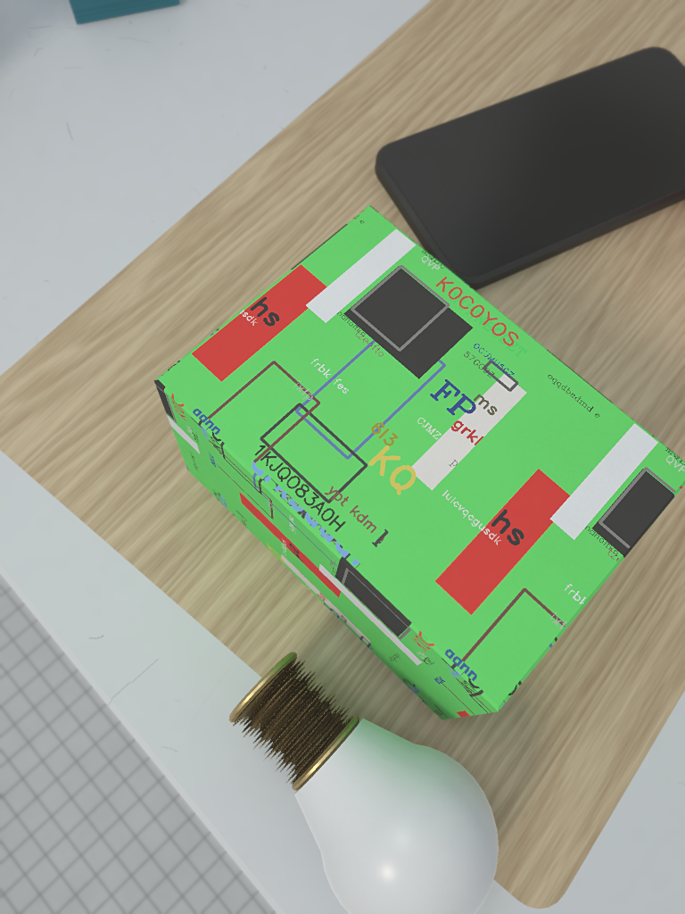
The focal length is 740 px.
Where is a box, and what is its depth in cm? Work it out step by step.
Location: (417, 462)
Endpoints: (231, 317), (583, 607)
Size in the image = sqrt((583 - 231)^2 + (607 - 317)^2) = 456 px
Actual size ≈ 11.2 cm
Depth = focal length * actual size / size in the image = 740 * 11.2 / 456 = 18.2 cm
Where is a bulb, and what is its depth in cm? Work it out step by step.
Location: (376, 802)
Endpoints: (309, 827), (436, 750)
Size in the image = sqrt((436 - 309)^2 + (827 - 750)^2) = 149 px
Actual size ≈ 3.7 cm
Depth = focal length * actual size / size in the image = 740 * 3.7 / 149 = 18.4 cm
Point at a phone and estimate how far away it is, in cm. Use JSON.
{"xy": [544, 167], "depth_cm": 29.3}
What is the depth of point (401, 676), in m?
0.220
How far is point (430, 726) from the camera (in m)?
0.222
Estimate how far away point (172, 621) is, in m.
0.229
